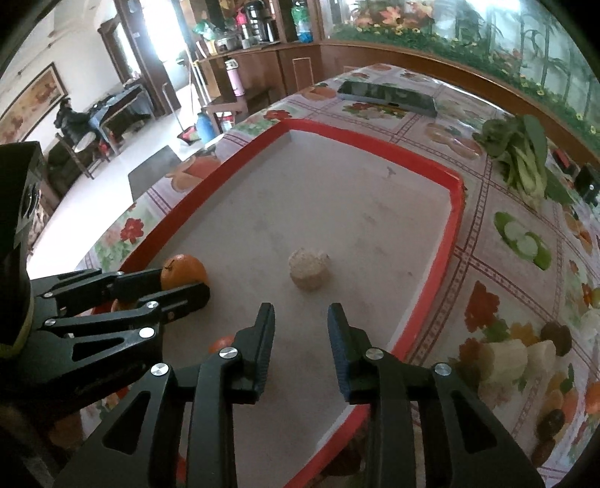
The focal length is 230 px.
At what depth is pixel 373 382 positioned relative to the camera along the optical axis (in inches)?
2.59

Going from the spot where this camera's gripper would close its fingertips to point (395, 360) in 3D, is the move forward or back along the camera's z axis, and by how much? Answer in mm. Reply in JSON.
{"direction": "back", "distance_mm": 59}

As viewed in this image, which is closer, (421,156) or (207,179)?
(421,156)

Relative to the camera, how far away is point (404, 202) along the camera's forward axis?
179 mm

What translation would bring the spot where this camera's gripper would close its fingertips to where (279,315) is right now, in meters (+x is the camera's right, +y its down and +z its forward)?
(-0.014, 0.006, 0.016)

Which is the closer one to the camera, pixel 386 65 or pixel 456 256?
pixel 456 256

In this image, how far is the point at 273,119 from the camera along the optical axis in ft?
0.915

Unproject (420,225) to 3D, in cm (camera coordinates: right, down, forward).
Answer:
(9.8, -2.0, 16.6)

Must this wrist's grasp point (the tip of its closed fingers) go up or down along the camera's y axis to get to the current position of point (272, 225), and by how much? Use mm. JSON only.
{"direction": "up", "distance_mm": 57}

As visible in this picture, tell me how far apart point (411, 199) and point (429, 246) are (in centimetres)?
4.8

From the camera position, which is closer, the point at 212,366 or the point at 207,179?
the point at 212,366

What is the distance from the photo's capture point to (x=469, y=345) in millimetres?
114

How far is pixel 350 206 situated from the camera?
185 millimetres

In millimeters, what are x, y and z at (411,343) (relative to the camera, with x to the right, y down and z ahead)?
(56, 46, 99)

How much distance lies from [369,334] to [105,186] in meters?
2.946

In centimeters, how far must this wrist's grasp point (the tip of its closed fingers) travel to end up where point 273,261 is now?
5.2

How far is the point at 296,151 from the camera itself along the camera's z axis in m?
0.235

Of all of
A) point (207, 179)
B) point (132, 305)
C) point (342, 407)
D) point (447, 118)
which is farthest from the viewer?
point (447, 118)

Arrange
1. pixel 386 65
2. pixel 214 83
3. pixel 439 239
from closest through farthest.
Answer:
pixel 439 239 → pixel 386 65 → pixel 214 83

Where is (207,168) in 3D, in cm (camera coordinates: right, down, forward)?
(-10.5, -9.4, 23.8)

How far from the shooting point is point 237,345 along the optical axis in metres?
0.082

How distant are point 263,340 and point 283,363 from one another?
0.182 feet

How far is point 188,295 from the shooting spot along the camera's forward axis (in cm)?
12.8

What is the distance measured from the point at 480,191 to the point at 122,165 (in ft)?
10.051

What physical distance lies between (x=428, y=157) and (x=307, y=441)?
28.0cm

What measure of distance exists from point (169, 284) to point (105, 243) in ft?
0.527

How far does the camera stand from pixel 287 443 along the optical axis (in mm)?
101
